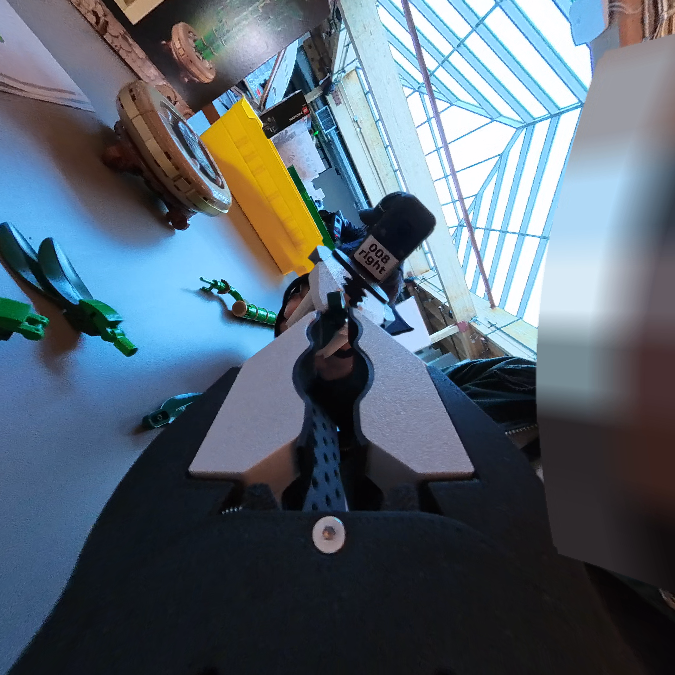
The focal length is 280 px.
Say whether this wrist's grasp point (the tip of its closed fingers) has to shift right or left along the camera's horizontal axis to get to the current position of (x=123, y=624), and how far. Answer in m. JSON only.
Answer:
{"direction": "left", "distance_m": 0.030}

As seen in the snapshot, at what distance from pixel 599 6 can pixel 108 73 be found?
9.208 feet

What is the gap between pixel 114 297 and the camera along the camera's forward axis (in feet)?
0.514

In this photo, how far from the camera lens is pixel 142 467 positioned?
6.5 cm

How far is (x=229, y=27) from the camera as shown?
1.160 ft

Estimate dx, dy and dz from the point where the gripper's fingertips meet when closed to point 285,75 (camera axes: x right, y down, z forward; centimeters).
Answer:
(-21.5, -107.4, 102.2)

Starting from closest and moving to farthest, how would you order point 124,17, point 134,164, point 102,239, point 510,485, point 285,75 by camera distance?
point 510,485 < point 102,239 < point 134,164 < point 124,17 < point 285,75

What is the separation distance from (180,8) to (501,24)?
246.59 inches

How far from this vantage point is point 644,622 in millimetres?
172

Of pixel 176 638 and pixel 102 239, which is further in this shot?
pixel 102 239

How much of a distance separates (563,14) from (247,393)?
5.822m

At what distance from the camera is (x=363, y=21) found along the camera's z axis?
465.8 centimetres

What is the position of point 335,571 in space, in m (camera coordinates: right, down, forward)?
(0.000, 0.038, 0.046)

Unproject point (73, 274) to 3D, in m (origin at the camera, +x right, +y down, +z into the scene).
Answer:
(-0.124, -0.029, 0.133)

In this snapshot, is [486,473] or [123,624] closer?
[123,624]

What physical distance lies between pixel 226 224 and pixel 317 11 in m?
0.310

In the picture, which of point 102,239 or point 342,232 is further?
point 342,232

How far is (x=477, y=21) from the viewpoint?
4.373 m

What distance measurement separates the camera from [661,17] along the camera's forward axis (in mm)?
1622

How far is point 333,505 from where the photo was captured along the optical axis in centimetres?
23.5

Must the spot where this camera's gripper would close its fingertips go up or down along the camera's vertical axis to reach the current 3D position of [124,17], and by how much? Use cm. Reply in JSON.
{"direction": "up", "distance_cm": 32.9}

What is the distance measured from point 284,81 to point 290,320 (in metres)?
1.495

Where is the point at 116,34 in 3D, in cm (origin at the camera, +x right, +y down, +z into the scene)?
(-24.2, -33.3, 31.1)

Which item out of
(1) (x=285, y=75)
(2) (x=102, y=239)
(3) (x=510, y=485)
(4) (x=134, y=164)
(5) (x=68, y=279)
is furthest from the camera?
(1) (x=285, y=75)

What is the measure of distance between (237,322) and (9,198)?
0.169m

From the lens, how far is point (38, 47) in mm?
197

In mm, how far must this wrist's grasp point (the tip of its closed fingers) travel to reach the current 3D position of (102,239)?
148
